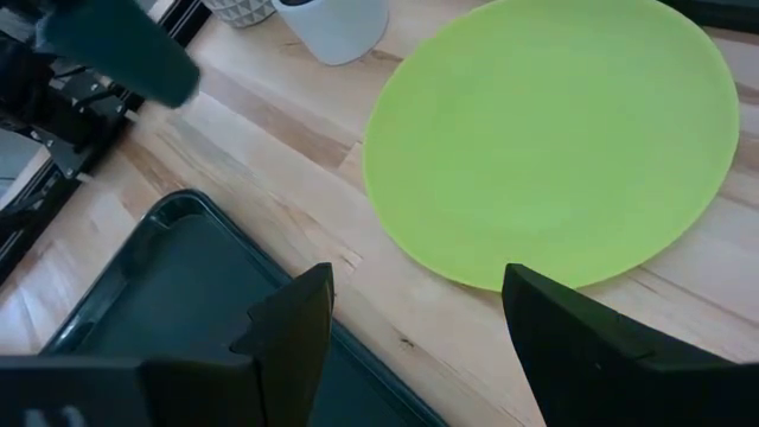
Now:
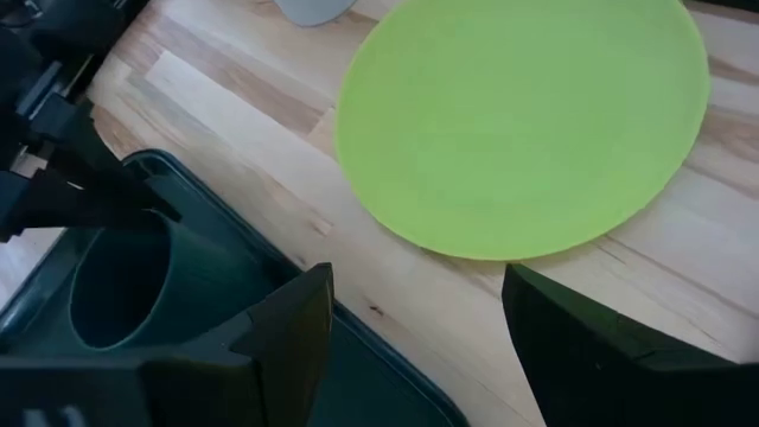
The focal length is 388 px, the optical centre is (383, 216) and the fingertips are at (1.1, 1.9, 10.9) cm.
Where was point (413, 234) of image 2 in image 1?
[439, 265]
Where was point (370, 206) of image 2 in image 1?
[399, 239]
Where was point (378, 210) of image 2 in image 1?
[407, 242]
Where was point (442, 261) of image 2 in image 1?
[473, 294]
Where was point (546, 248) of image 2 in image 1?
[578, 281]
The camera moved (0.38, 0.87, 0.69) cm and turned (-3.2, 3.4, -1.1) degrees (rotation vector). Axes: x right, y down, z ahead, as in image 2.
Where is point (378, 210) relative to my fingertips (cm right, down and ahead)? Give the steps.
Match in image 1: (407, 242)
Lens distortion: small, but the point shifts too little to triangulate reliably
Estimated depth ≈ 27.4 cm
Right of the camera = (x − centre x) × depth ÷ focal length = (378 − 383) × 27.4 ÷ 388 = -0.4 cm
Down from the camera = (y − centre y) × depth ÷ focal length = (210 − 216) × 27.4 ÷ 388 = -0.4 cm
Offset = (right, down, depth) − fingertips = (-0.4, -0.4, 27.4) − (1.1, 1.9, 10.9) = (-1.5, -2.3, 16.5) cm
Between the fingers? no
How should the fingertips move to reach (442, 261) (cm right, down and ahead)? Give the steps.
Match in image 1: (473, 294)
Lens distortion: small
With the camera's turn undone = (473, 294) rotated by (3.2, -3.4, 1.1) degrees = (447, 272)
Parallax in y = 272 − 261 = 11 px
Pixels from centre = 272 − 216 = 56 px
Depth = (focal length × move down − pixels from centre × move ahead) ÷ parallax = (388 × 0.87 − 56 × 0.69) ÷ 11 = (337.56 − 38.64) ÷ 11 = 298.92 ÷ 11 = 27.2 cm
Right of the camera = (x − centre x) × depth ÷ focal length = (442 − 383) × 27.2 ÷ 388 = 4.1 cm
Down from the camera = (y − centre y) × depth ÷ focal length = (261 − 216) × 27.2 ÷ 388 = 3.2 cm
Offset = (right, down, depth) − fingertips = (4.1, 3.2, 27.2) − (1.1, 1.9, 10.9) = (3.0, 1.3, 16.3) cm
Between the fingers? no
